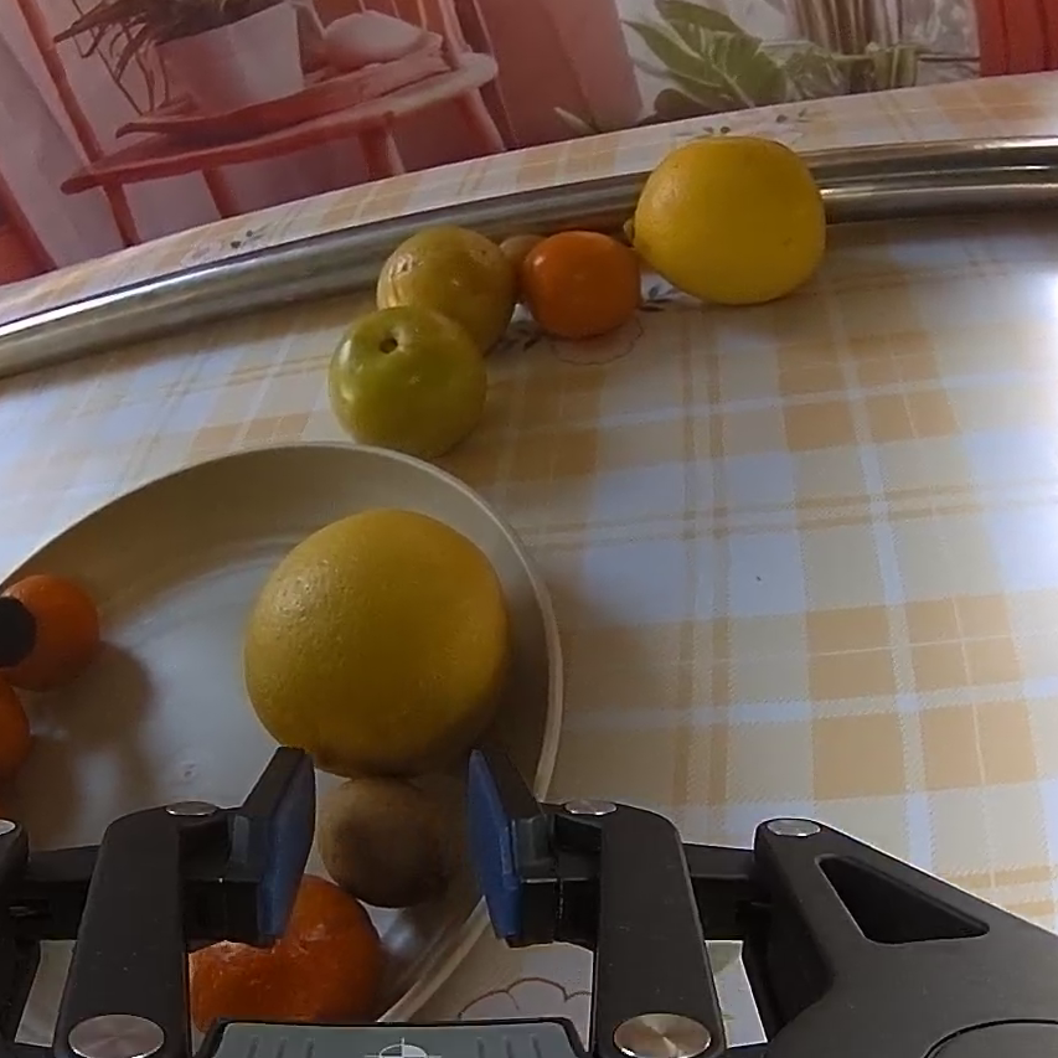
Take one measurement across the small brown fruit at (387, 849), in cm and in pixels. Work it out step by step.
Real span ≈ 2.5 cm
Endpoints: (387, 780), (387, 907)
Apparent span = 907 - 780 = 127 px
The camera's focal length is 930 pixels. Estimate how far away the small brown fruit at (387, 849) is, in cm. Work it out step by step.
Distance from the camera = focal length × real span / apparent span = 930 × 2.5 / 127 = 18.3 cm
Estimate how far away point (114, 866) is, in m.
0.08
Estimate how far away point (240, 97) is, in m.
0.76
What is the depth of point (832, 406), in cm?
24.0
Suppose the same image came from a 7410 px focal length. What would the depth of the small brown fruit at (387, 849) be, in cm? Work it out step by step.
Distance from the camera = focal length × real span / apparent span = 7410 × 2.5 / 127 = 145.9 cm
